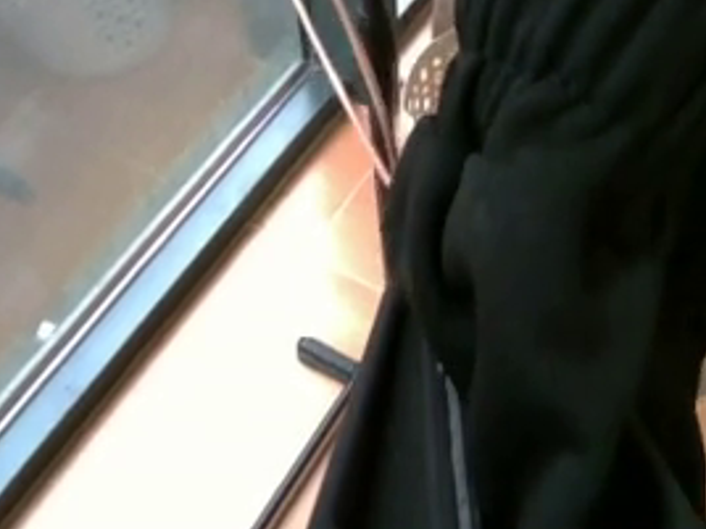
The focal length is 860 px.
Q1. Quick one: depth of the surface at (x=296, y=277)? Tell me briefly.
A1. Around 1.62 m.

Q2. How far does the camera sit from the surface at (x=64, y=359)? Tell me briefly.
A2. 1.44 m, roughly.

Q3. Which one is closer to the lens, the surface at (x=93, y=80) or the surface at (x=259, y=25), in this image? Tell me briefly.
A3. The surface at (x=93, y=80).

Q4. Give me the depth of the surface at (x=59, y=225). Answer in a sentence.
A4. Its depth is about 1.29 m.

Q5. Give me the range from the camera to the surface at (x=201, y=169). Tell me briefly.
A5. Maybe 1.48 m.

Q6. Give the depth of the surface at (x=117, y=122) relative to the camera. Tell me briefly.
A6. 1.28 m.

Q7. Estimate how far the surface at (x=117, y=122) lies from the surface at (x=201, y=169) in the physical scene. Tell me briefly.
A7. ~0.22 m

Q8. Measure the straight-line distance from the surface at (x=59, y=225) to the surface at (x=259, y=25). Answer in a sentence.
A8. They're about 0.46 m apart.

